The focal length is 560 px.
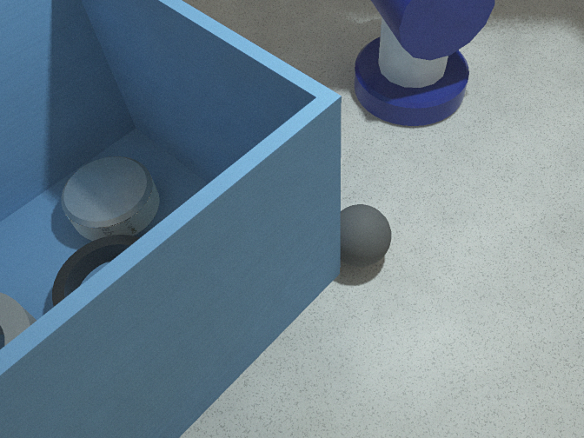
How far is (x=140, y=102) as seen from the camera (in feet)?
1.851

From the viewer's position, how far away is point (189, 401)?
418 millimetres

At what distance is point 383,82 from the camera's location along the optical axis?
603 millimetres

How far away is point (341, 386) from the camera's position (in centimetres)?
45.4

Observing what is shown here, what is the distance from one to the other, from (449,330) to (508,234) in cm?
12.0

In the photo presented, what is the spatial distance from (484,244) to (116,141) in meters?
0.403

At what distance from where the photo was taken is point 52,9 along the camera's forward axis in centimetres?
48.6

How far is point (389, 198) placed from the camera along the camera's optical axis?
0.558 m

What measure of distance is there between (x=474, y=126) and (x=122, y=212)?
14.90 inches

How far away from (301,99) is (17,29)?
276 mm

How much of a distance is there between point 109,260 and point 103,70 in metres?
0.186

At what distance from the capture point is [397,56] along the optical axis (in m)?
0.571

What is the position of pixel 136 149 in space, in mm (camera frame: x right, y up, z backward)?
(-168, 76, -613)

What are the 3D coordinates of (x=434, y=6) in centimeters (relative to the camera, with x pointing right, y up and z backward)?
(12.9, 19.1, -49.3)

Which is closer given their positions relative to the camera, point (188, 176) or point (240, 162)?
point (240, 162)

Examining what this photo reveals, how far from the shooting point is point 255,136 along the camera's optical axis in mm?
427

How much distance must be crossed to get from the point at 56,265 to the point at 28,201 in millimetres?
88

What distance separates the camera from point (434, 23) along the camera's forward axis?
0.509 metres

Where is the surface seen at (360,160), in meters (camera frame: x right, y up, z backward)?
(0.073, 0.062, -0.588)
